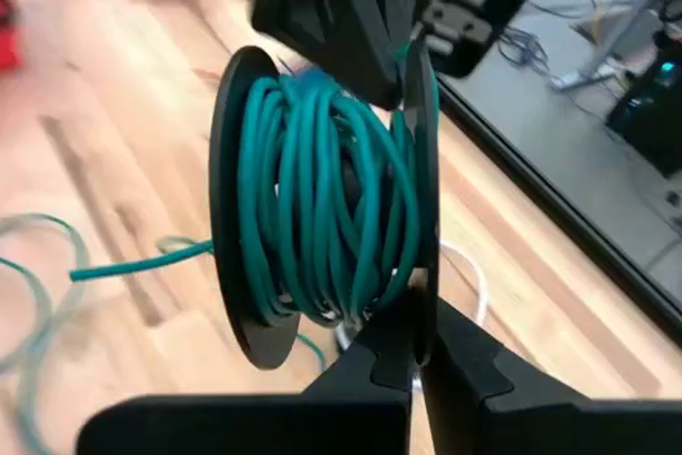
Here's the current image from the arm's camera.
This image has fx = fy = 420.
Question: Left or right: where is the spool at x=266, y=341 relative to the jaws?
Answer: Left.

